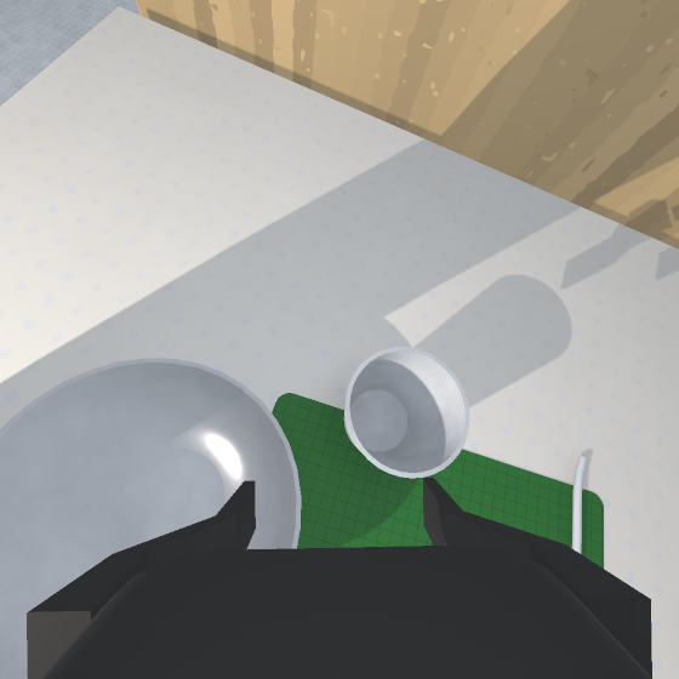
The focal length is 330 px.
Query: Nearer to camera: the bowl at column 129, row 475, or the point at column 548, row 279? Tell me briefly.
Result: The bowl at column 129, row 475 is the nearer one.
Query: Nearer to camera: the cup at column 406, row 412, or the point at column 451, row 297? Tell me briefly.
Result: The cup at column 406, row 412 is the nearer one.
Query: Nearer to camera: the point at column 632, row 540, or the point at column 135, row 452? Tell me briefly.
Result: The point at column 135, row 452 is the nearer one.
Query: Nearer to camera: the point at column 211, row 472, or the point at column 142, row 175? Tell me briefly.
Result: The point at column 211, row 472 is the nearer one.
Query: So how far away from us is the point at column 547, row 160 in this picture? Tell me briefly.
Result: It's 427 mm away.
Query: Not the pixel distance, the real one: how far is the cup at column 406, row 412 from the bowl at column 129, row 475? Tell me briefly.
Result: About 224 mm.
